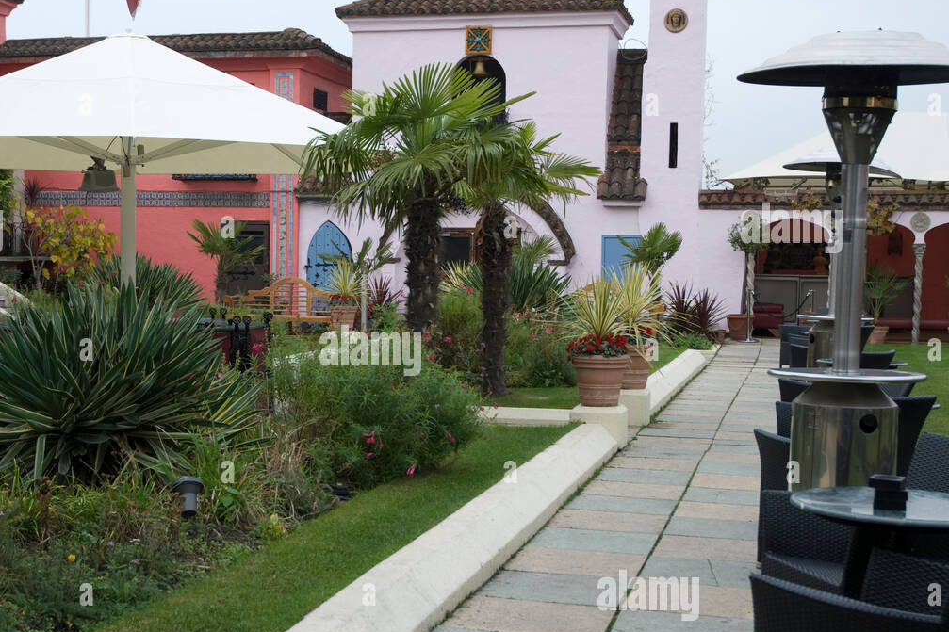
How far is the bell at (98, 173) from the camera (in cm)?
959.4
